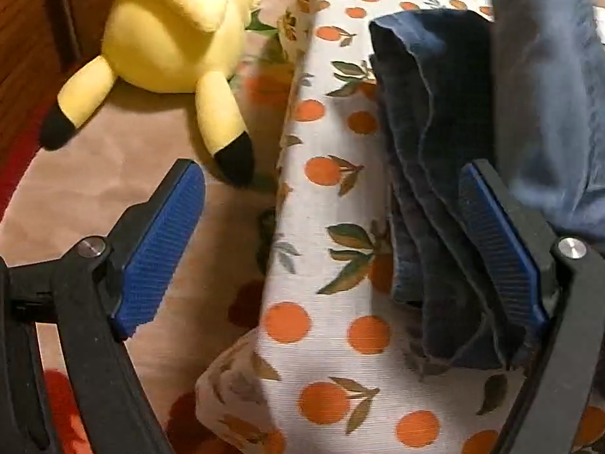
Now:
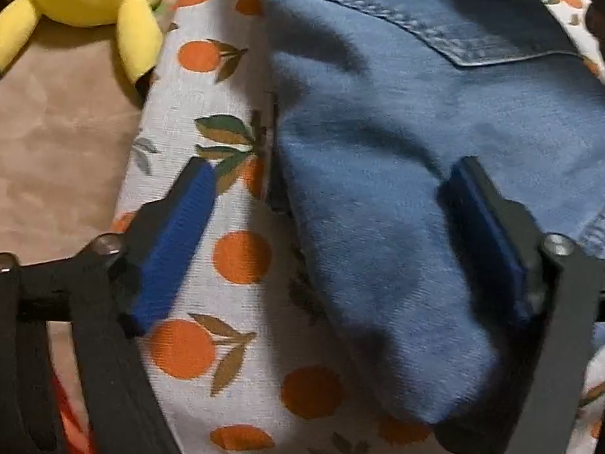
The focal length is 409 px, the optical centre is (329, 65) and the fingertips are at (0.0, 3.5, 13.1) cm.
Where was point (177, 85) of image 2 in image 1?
[307, 197]
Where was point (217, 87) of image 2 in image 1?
[341, 199]
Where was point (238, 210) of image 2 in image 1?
[365, 300]
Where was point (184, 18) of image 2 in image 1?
[305, 133]
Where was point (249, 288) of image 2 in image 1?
[374, 357]
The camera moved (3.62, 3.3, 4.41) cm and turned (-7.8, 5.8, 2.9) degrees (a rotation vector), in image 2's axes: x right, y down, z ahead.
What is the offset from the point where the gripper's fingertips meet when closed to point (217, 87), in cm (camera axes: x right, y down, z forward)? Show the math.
Match in image 1: (341, 199)
Lens distortion: small
With the camera's turn undone = (341, 199) rotated by (7.8, -5.8, -2.9) degrees = (305, 140)
Shift in x = 305 - 217 = 88 px
Pixels from centre = 305 - 329 = -24 px
Depth = (focal length × move right - pixels from centre × move ahead) / shift = (409 × 3.62 - (-24) × 4.41) / 88 = (1480.58 - (-105.84)) / 88 = 1586.42 / 88 = 18.0 cm
Right of the camera = (x - centre x) × depth / focal length = (217 - 329) × 18.0 / 409 = -4.9 cm
Down from the camera = (y - centre y) × depth / focal length = (87 - 65) × 18.0 / 409 = 1.0 cm
From the fingertips = (right, down, depth) - fingertips = (-4.9, 1.0, 18.0) - (0.0, 3.5, 13.1) = (-4.9, -2.5, 4.9) cm
Would closing now pinch that exact spot? no
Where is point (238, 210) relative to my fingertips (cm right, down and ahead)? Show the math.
Match in image 1: (365, 300)
Lens distortion: too large to triangulate
Depth by eye ≈ 13.6 cm
Right of the camera ≈ -3.2 cm
Down from the camera ≈ 5.1 cm
From the fingertips = (right, down, depth) - fingertips = (-3.2, 5.1, 13.6) - (0.0, 3.5, 13.1) = (-3.2, 1.6, 0.5) cm
Would closing now pinch that exact spot? maybe
